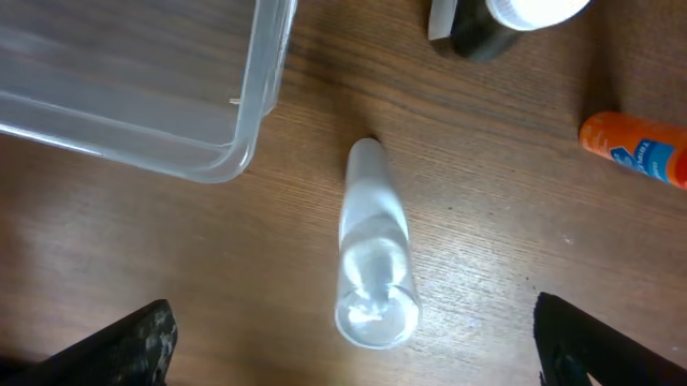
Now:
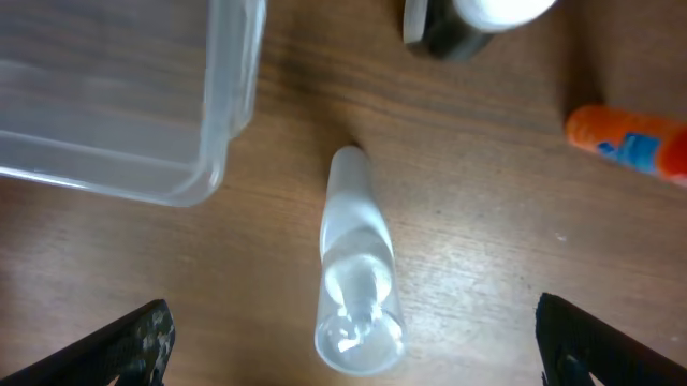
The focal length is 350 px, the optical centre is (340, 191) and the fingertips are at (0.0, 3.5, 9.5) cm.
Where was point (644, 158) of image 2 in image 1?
[657, 165]
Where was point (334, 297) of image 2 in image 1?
[352, 277]
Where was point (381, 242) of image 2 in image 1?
[398, 229]
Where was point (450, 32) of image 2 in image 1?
[476, 32]
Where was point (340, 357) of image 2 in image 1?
[357, 332]
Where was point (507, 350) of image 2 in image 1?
[507, 348]
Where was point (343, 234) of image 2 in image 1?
[363, 219]
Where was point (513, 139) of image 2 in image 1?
[528, 141]
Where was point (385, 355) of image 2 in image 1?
[400, 332]
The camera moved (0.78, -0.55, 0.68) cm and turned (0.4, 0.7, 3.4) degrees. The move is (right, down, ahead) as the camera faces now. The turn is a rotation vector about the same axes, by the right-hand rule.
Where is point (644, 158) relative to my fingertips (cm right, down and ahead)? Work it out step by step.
Same point in image 1: (657, 165)
Lens distortion: small
Without the rotation = (657, 165) rotated by (-0.4, -0.7, -3.4) degrees = (647, 149)
Shift in y = 149 - 158 = -9 px, too small to triangulate
Depth by eye: about 16.8 cm
Right of the camera: about 14.8 cm
Down from the camera: about -1.7 cm
Offset = (right, down, depth) - fingertips = (14.8, -1.7, 16.8) - (0.0, 3.5, 9.5) = (14.8, -5.2, 7.3) cm
Between the fingers? no
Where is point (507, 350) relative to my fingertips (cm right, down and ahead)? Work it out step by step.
Same point in image 1: (507, 348)
Lens distortion: small
Without the rotation = (507, 348) rotated by (-0.4, -0.7, -3.4) degrees = (511, 340)
Shift in y = 340 - 350 = -10 px
Pixels from centre = 340 - 191 = 149 px
Depth = (focal length * move down - pixels from centre * move ahead) / shift = (350 * (-0.55) - 149 * 0.68) / (-10) = (-192.5 - 101.32) / (-10) = -293.82 / (-10) = 29.4 cm
Right of the camera: about 14.2 cm
Down from the camera: about 13.5 cm
Offset = (right, down, depth) - fingertips = (14.2, 13.5, 29.4) - (0.0, 3.5, 9.5) = (14.2, 10.0, 19.9) cm
Between the fingers? no
